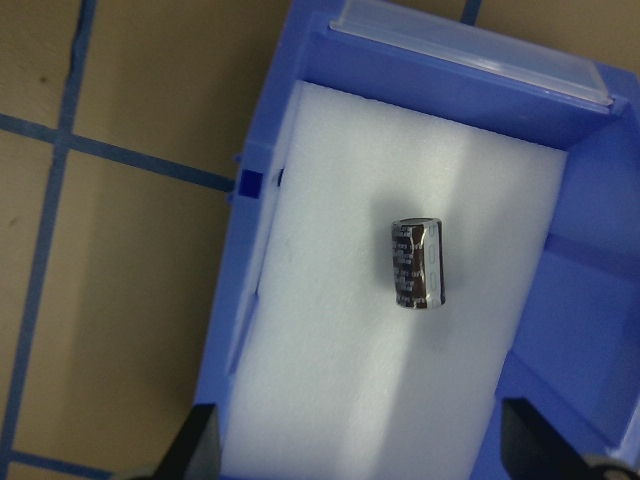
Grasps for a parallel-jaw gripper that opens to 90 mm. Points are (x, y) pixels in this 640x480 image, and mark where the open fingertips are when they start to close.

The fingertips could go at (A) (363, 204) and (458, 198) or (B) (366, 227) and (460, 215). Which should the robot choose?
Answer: B

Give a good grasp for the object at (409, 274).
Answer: [[375, 264], [454, 256]]

